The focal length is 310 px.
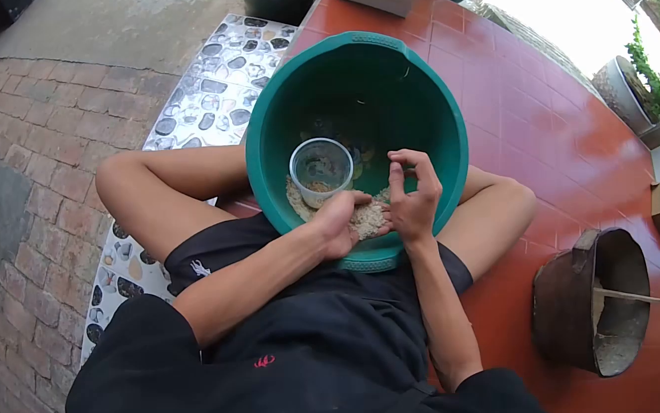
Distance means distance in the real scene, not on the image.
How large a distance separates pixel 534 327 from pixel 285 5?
1192mm

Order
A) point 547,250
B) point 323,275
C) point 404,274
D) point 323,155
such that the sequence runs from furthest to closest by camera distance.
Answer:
1. point 547,250
2. point 323,155
3. point 404,274
4. point 323,275

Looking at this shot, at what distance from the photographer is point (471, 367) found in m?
0.376

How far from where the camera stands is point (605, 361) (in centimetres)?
45.2

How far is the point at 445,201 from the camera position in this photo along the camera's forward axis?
0.481 metres

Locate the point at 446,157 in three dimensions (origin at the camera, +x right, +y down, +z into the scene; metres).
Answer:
(0.193, -0.081, 0.479)

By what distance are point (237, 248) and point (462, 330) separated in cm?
36.0

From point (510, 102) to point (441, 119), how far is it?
0.509 m

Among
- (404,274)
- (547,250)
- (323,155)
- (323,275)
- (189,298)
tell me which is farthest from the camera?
(547,250)

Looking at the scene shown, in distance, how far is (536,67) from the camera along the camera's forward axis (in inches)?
33.82

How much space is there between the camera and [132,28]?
89.6cm

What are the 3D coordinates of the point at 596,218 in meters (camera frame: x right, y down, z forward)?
(0.936, 0.036, 0.769)

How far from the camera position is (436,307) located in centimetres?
41.2

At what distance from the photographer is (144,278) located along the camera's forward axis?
2.099 ft

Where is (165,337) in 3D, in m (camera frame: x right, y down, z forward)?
(-0.144, 0.112, 0.219)

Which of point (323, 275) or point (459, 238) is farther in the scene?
point (459, 238)

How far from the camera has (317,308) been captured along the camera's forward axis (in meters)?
0.356

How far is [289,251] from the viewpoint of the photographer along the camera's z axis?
381 mm

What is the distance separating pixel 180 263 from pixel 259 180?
0.186 metres

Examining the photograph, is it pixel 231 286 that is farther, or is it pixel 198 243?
pixel 198 243

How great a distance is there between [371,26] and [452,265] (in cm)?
72.2

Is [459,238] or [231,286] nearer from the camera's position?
[231,286]

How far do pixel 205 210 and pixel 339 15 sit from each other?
2.300ft
